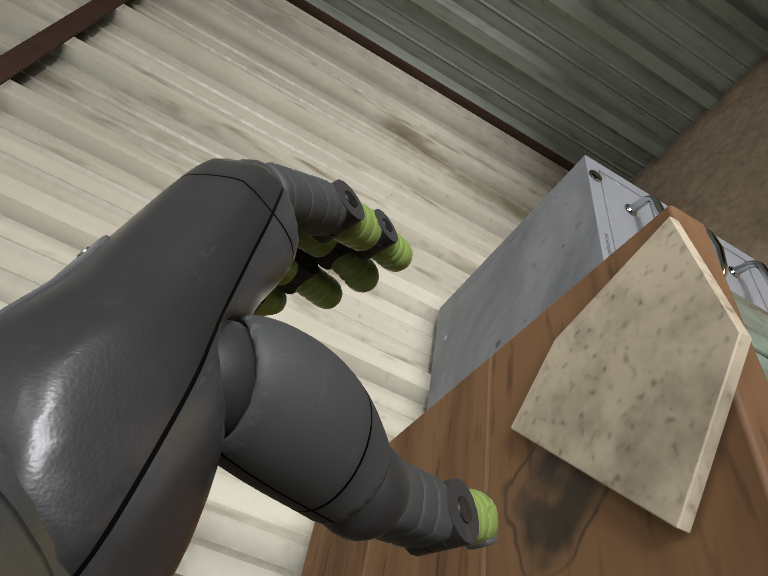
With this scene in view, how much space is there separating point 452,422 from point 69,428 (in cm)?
43.7

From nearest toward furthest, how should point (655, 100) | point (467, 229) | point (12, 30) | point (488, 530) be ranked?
point (488, 530), point (12, 30), point (467, 229), point (655, 100)

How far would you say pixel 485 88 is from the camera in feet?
5.628

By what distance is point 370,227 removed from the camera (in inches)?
7.57

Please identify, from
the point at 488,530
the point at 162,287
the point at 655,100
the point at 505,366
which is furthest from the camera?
the point at 655,100

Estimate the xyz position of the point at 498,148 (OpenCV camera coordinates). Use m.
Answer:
(0.338, -0.412, 1.650)

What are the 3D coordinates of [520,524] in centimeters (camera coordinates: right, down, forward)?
(8.3, 14.3, 33.9)

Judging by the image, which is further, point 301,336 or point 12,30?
point 12,30

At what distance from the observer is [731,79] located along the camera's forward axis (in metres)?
1.580

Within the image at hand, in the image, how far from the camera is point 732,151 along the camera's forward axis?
4.812 feet

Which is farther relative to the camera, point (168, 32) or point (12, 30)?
point (168, 32)

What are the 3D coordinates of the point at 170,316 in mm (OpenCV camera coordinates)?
(-33, 4, 87)

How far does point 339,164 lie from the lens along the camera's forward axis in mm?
1252

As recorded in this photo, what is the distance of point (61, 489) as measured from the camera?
0.066 metres

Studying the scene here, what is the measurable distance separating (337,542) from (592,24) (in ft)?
4.880

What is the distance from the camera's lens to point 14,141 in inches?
34.59

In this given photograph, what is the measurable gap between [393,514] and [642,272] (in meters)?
0.265

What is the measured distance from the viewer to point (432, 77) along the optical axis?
66.72 inches

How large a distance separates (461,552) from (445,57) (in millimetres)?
1560

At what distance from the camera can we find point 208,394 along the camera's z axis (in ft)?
0.281

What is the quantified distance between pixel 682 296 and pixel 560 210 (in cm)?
52.9

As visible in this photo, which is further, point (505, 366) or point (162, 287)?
point (505, 366)

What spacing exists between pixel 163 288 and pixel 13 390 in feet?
0.087
